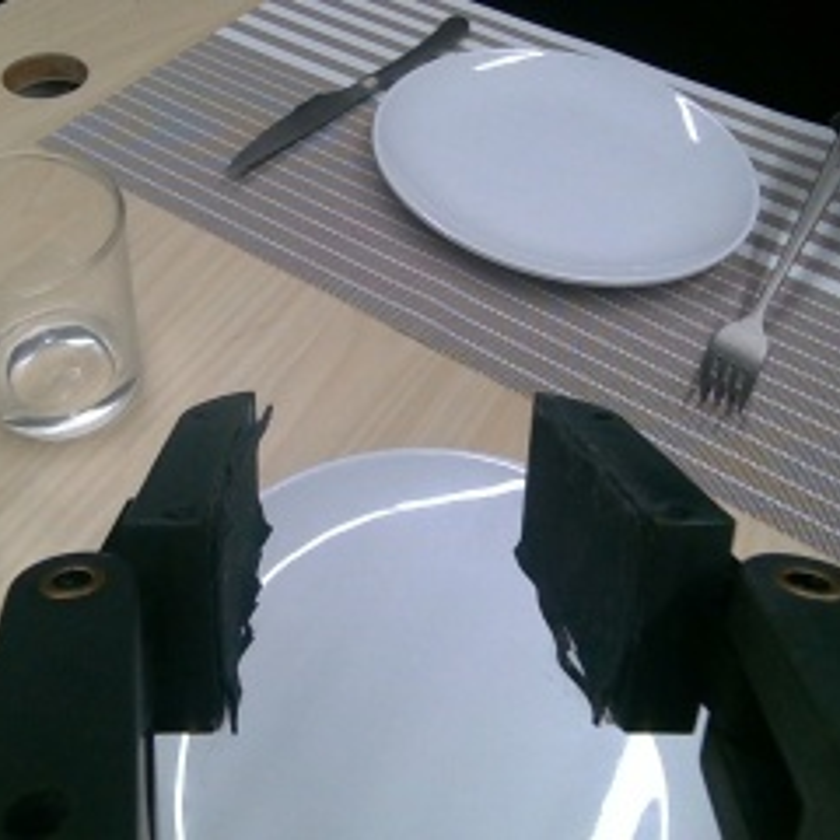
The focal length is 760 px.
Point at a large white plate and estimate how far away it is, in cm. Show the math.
Location: (565, 166)
Endpoints: (376, 143), (758, 191)
Size in pixels = sqrt((758 - 376)^2 + (191 - 143)^2) = 385 px
Actual size ≈ 19.8 cm
Depth = focal length * actual size / size in pixels = 760 * 19.8 / 385 = 39.1 cm
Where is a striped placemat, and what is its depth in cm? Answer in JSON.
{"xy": [834, 453], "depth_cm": 31.5}
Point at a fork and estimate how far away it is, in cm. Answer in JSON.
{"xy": [733, 365], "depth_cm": 34.1}
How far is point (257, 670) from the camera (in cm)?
24.2
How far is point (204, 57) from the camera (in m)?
0.467
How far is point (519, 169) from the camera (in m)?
0.408
